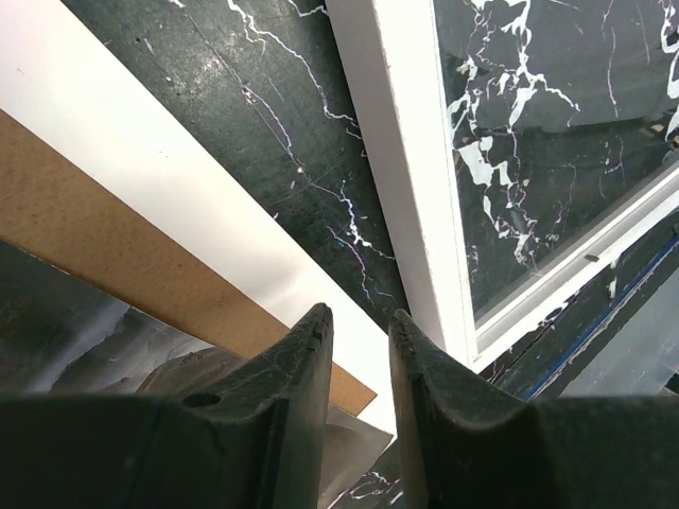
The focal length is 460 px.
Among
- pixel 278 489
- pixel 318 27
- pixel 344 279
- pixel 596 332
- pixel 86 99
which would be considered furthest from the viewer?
pixel 596 332

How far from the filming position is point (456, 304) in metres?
0.195

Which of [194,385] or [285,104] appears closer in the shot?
[285,104]

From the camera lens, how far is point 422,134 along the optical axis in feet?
0.456

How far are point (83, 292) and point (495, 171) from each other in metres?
0.169

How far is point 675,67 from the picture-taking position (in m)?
0.248

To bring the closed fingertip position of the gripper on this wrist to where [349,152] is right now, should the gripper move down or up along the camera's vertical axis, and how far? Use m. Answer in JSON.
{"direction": "up", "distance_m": 0.055}

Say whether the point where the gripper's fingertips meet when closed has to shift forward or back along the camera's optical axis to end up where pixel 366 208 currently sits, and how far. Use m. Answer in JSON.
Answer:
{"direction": "forward", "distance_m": 0.028}

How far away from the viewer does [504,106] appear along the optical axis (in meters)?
0.189

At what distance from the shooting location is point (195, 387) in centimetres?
16.9

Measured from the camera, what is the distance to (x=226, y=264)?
0.494ft

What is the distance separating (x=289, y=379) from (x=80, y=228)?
74mm

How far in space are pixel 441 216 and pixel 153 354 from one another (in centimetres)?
10.8

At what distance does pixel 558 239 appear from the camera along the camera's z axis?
0.880 ft

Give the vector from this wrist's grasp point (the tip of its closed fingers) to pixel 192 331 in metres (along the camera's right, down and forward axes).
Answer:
(-0.056, 0.007, 0.007)

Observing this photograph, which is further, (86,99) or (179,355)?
(179,355)

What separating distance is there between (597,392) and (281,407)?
20.72 inches

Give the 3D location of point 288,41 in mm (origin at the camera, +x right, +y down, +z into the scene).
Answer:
(-14, -60, 131)

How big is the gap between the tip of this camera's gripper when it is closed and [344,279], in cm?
4.0

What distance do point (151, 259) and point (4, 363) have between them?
4.7cm

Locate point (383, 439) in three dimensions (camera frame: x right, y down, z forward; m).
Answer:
(0.025, 0.105, 0.259)

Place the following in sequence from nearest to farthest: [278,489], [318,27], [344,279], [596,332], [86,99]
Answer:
[278,489], [86,99], [318,27], [344,279], [596,332]

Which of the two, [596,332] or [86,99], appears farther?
[596,332]

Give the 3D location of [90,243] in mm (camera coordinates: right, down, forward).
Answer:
(-66, -3, 125)

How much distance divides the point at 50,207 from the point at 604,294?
37.8cm

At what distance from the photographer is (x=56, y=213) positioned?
11.8 centimetres

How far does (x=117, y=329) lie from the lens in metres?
0.141
